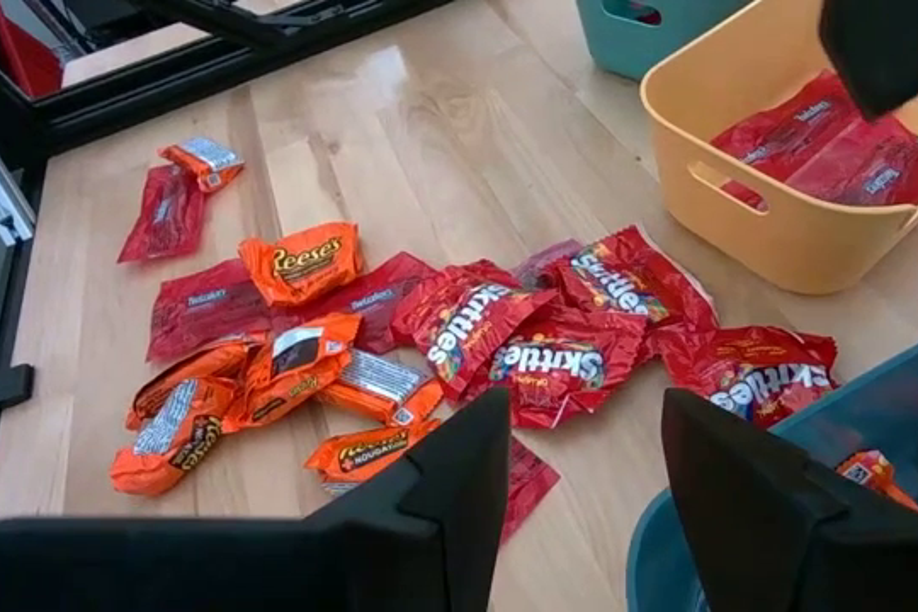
- If I add a logo on one half, which half keeps it off the part of the orange bin seen at <810, 243>, right or left?
- Left.
- A vertical line starts at the photo's centre and slides sideways. To cross the orange candy wrapper seen at <300, 266> before reaching a side edge, which way should it slide, left or right?
- Left.
- To tow the dark teal bin seen at <631, 41> toward the nearer side edge of the picture, do you pull it left?
- No.
- Pulling the dark teal bin seen at <631, 41> to centre it in the picture: is the leading edge its left or right side?
- Left.
